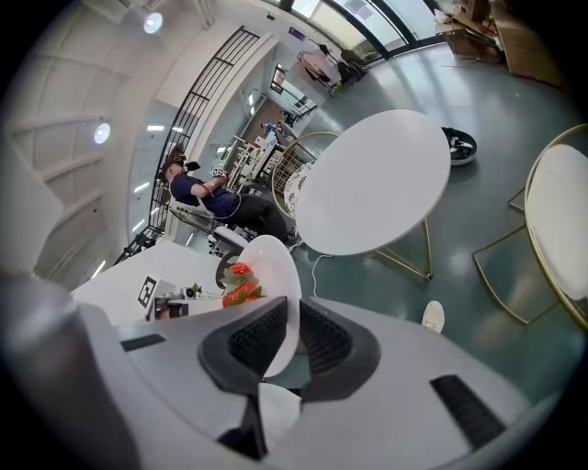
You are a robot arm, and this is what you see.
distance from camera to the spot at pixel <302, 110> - 455.7 centimeters
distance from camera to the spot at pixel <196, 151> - 337.9 centimeters
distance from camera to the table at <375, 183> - 27.7 centimeters
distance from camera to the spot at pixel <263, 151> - 216.6 centimeters
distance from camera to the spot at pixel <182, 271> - 263.0 centimeters
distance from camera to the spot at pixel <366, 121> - 37.6 centimeters
